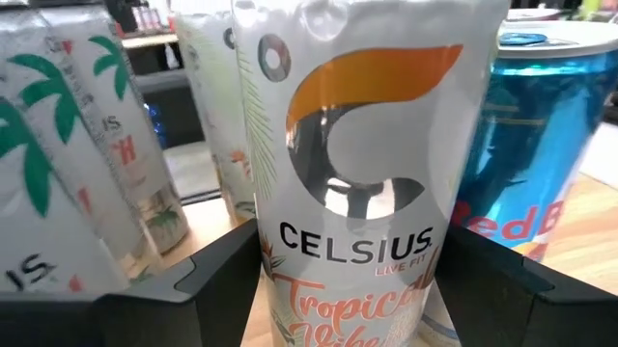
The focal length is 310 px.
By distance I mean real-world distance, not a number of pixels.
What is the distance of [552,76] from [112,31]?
0.19 meters

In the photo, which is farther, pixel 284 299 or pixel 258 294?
pixel 258 294

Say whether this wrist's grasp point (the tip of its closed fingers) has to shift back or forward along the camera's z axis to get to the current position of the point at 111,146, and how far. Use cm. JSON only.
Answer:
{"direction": "forward", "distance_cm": 5.1}

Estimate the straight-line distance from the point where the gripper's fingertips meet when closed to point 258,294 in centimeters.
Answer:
7.8

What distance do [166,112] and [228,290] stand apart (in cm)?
273.7

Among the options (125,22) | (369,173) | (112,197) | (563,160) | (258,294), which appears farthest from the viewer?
(125,22)

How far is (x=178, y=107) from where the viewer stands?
2538 mm

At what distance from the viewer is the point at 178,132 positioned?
258.0cm

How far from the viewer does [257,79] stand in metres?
0.06

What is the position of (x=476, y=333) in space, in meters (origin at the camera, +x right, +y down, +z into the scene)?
(0.041, 0.039, 0.076)

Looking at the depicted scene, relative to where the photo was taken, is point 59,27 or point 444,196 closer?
point 444,196

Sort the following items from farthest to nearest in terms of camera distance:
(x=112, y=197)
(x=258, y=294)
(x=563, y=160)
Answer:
(x=258, y=294) → (x=112, y=197) → (x=563, y=160)

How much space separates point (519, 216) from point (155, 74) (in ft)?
10.10

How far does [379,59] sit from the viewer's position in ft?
0.17

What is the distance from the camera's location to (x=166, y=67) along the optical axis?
2.96 meters

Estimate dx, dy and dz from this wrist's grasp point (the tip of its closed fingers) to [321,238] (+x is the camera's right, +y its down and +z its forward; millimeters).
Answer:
(-8, -5, -38)

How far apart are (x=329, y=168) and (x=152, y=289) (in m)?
0.04

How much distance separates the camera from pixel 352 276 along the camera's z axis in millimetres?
76

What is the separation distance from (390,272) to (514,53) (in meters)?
0.06

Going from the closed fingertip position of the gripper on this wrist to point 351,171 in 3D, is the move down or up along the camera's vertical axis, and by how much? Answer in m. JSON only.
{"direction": "up", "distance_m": 0.020}

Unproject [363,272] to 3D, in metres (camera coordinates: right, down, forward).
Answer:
(0.013, 0.023, 0.076)

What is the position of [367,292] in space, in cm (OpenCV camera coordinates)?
(1.4, 3.0, 8.0)

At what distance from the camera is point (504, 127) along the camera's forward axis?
3.25 inches

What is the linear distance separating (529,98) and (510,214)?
3.6 cm

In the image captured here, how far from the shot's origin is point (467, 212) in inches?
3.95

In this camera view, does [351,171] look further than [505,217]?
No

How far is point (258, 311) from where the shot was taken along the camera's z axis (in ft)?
0.51
